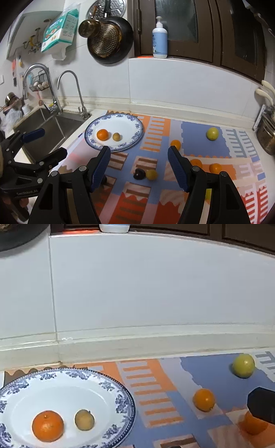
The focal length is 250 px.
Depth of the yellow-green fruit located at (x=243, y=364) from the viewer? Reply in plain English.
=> The yellow-green fruit located at (x=243, y=364) sits about 46.9cm away.
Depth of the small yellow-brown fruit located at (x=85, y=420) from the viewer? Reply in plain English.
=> The small yellow-brown fruit located at (x=85, y=420) sits about 30.2cm away.
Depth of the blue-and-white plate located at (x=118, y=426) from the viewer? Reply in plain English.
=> The blue-and-white plate located at (x=118, y=426) sits about 31.1cm away.
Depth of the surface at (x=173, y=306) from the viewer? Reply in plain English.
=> The surface at (x=173, y=306) sits about 52.9cm away.
